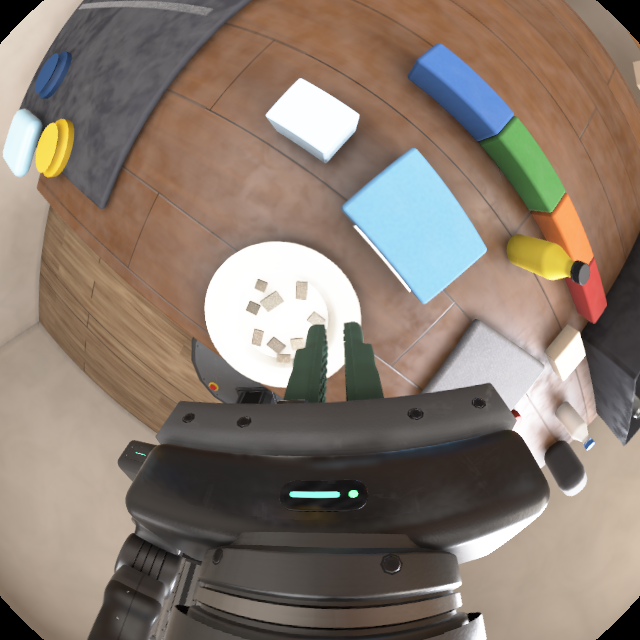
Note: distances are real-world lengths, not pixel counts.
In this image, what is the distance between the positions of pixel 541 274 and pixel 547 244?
40mm

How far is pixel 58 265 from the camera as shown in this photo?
3.591 ft

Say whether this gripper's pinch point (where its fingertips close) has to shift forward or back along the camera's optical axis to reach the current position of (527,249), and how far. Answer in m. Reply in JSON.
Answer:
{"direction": "forward", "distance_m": 0.084}

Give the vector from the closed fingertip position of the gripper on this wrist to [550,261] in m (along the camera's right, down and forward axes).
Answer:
(0.264, -0.080, 0.046)

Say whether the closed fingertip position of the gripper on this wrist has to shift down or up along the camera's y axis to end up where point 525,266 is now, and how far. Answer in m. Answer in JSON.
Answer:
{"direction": "up", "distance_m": 0.084}

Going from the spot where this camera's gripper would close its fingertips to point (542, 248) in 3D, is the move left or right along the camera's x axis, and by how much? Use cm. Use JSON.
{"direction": "right", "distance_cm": 26.4}

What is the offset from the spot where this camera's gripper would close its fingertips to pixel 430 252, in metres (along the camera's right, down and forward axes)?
(0.113, -0.086, 0.096)

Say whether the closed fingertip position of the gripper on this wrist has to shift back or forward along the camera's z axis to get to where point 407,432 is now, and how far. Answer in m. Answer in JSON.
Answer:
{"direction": "back", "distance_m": 0.103}

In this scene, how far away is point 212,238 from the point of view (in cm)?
31.6

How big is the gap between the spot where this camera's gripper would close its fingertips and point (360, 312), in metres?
0.171

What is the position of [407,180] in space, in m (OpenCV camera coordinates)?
(0.092, -0.146, 0.229)

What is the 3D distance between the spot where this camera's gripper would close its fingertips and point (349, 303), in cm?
16.7

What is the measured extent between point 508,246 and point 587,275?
0.447 feet

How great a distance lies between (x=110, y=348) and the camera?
4.383 feet

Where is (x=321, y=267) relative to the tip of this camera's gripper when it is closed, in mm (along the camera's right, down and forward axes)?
(-8, -75, 145)

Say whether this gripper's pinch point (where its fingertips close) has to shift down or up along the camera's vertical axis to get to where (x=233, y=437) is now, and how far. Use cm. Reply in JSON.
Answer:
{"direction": "down", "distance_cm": 2.3}

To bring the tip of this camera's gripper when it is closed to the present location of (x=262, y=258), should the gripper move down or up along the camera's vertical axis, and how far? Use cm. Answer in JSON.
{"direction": "up", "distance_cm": 8.8}

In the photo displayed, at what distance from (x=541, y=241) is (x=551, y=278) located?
0.050 m

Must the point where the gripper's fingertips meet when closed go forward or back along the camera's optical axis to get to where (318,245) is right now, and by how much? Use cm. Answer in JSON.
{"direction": "forward", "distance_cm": 15.3}

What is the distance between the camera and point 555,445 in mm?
470
